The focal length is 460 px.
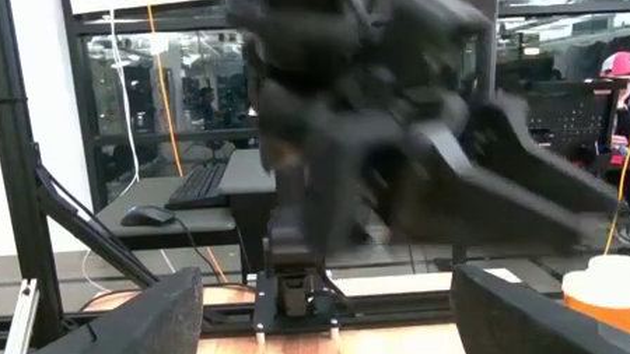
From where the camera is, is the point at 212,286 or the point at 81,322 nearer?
the point at 81,322

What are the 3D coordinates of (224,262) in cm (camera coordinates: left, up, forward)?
(20.3, -19.2, 99.9)

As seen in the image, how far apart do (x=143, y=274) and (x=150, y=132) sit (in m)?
3.129

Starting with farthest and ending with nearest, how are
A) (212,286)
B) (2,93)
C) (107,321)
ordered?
1. (212,286)
2. (2,93)
3. (107,321)

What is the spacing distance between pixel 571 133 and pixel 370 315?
1.916 meters

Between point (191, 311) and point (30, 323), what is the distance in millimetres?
622

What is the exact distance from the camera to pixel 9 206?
1.872ft

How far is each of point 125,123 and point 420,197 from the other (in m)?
3.667

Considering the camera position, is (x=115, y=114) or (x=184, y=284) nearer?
(x=184, y=284)

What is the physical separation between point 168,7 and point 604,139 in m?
2.892

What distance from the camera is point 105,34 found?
3.350 metres

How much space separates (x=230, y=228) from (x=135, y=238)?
0.665 ft

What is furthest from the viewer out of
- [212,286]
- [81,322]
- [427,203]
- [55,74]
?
[55,74]

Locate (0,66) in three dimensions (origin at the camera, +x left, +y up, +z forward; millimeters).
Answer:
(387, 136, 541)

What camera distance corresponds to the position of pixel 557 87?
2.122m

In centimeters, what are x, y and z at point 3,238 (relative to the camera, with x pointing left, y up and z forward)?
(206.0, -40.5, 284.6)

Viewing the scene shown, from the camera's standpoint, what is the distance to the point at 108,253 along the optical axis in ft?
2.004

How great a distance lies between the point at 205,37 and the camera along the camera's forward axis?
3398 mm

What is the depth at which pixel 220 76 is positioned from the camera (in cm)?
346.8

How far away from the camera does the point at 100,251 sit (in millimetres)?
611

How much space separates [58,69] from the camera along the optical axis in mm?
3237

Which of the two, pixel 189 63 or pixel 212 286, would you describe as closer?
pixel 212 286

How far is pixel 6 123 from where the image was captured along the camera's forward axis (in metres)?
0.552
